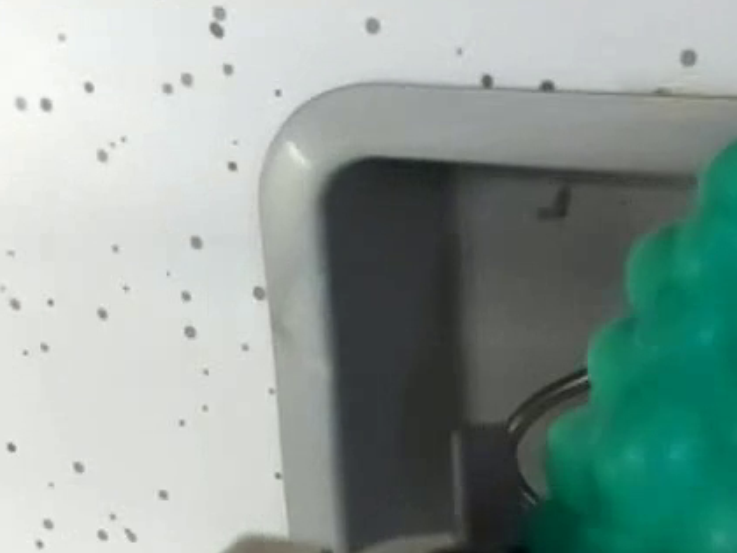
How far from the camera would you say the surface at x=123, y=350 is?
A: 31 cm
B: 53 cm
A
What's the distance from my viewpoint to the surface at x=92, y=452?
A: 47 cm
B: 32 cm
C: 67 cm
B
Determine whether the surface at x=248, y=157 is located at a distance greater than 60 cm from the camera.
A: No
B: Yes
A
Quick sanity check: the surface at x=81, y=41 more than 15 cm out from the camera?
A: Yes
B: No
A
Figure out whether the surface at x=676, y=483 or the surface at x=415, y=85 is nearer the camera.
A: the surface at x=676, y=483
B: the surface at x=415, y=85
A
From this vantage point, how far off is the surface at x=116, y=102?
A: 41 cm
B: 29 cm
B
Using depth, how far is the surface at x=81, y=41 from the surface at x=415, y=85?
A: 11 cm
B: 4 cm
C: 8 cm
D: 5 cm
C
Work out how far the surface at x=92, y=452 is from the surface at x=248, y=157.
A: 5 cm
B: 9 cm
B
